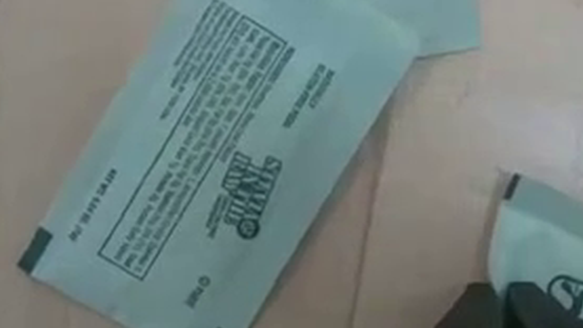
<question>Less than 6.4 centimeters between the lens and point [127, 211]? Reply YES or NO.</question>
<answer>NO</answer>
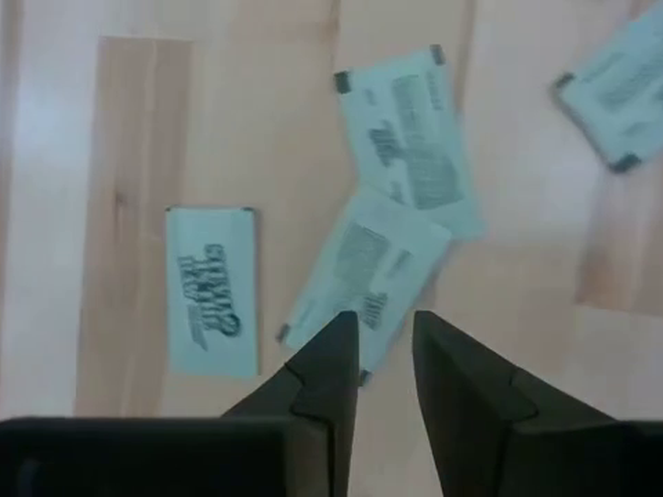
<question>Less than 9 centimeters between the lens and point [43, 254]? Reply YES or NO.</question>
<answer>NO</answer>
